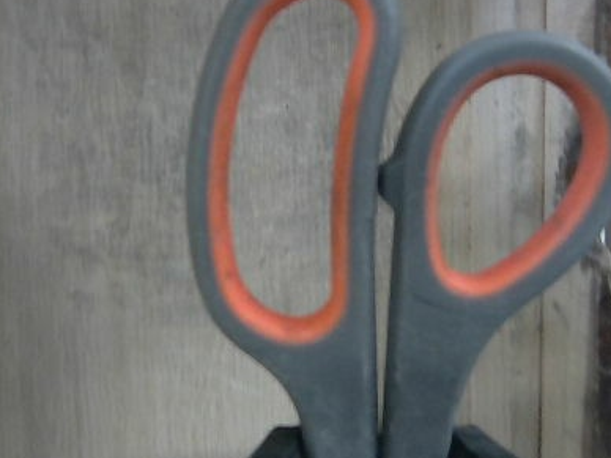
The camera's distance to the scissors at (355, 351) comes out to 5.5 inches.
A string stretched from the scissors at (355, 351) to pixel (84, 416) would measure 5.7 inches.
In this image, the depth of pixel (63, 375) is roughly 9.7 inches.
